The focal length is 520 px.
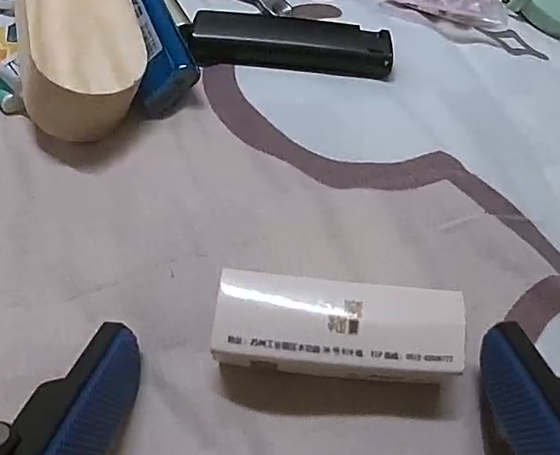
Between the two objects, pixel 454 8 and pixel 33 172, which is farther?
pixel 454 8

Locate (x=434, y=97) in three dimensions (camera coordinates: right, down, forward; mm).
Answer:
(57, -48, 180)

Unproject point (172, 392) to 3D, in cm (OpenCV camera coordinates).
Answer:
(-2.5, 3.8, 11.3)

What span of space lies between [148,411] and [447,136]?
0.420 ft

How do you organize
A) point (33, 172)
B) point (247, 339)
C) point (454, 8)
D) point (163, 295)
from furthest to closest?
point (454, 8) > point (33, 172) > point (163, 295) > point (247, 339)

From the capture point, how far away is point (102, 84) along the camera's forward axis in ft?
0.458

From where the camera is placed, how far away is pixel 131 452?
104mm

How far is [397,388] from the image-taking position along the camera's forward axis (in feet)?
0.384

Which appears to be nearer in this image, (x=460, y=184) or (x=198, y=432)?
(x=198, y=432)

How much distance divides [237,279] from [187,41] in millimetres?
105

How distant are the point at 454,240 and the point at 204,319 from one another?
0.074 meters

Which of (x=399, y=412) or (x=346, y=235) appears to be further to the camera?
(x=346, y=235)

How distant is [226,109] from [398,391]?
10.4 centimetres

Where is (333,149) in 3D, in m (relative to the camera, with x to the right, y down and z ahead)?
(0.017, -0.024, 0.159)

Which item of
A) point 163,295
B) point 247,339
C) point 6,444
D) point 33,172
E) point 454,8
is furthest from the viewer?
point 454,8

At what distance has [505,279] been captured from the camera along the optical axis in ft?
0.448

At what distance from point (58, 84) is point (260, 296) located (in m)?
0.084

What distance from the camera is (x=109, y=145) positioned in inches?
6.11

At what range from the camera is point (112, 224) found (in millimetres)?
139

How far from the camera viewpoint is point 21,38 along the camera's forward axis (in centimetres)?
14.4

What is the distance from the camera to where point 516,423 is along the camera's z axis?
91 millimetres

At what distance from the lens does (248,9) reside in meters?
0.203

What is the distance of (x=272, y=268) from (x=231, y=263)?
11 mm
